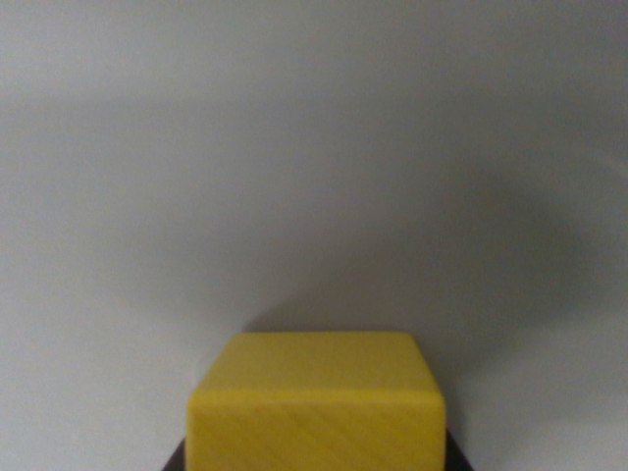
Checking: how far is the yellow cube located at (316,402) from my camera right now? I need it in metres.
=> 0.10 metres.
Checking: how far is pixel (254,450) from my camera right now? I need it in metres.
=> 0.10 metres.
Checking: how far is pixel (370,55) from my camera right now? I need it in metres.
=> 0.13 metres.
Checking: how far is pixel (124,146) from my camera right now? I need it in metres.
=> 0.14 metres.
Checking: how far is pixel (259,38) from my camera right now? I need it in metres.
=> 0.13 metres.
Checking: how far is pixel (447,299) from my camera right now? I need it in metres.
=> 0.14 metres.
